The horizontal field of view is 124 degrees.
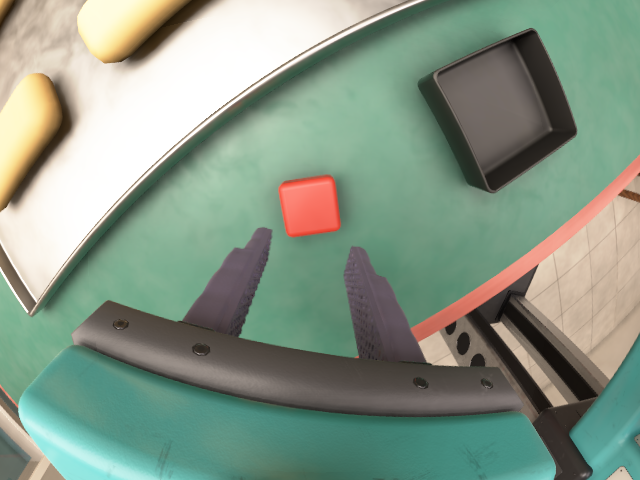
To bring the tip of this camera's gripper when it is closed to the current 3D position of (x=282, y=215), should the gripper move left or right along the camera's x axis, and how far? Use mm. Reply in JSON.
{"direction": "left", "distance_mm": 29}

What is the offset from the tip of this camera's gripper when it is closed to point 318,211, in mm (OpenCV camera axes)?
(6, -34, 47)

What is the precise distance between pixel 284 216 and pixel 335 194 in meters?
0.049

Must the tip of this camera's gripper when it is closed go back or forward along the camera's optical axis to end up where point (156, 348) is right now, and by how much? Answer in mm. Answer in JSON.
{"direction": "back", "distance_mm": 146}

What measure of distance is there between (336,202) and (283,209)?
1.83 inches

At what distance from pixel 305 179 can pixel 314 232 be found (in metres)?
0.047

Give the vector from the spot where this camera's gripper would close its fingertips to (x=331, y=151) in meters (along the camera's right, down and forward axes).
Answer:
(0.018, -0.091, 0.057)

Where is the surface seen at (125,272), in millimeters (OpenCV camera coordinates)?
(-235, 39, 304)

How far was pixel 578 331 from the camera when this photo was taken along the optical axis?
143.2 centimetres

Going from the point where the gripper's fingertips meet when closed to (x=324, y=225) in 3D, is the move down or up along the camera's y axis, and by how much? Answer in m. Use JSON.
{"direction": "up", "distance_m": 0.022}

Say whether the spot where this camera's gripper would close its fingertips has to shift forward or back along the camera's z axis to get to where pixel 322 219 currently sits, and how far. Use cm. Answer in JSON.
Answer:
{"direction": "forward", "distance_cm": 4.9}

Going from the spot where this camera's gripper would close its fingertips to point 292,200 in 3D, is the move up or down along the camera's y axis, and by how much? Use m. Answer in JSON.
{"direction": "up", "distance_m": 0.043}

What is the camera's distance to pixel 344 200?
0.280 meters

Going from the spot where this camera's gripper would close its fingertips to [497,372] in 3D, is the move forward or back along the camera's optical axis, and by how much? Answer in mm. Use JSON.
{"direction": "back", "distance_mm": 129}

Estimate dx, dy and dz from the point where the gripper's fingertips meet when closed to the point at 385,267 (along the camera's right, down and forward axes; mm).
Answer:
(76, 20, 96)

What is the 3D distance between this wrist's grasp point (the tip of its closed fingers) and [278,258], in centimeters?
9.8

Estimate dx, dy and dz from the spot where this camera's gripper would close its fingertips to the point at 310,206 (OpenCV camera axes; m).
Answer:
(0.000, -0.038, 0.045)

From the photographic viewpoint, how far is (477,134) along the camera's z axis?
255mm

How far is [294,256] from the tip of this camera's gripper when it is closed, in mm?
93

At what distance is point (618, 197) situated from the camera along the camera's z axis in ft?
3.691
